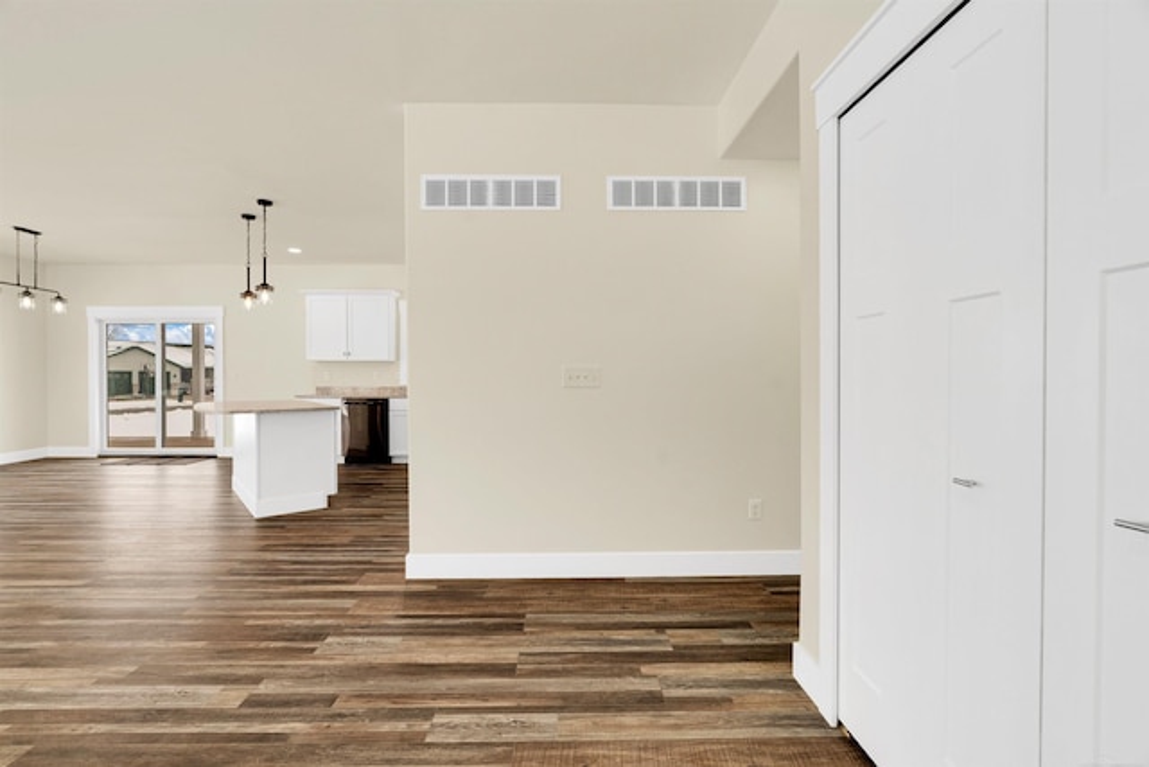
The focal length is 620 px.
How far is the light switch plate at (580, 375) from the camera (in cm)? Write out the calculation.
Opposite edges: (562, 377), (602, 377)
True span ~ 23.1 cm
Span in pixels = 602 - 562 = 40 px
Depth = focal length * true span / span in pixels = 620 * 23.1 / 40 = 358.1 cm
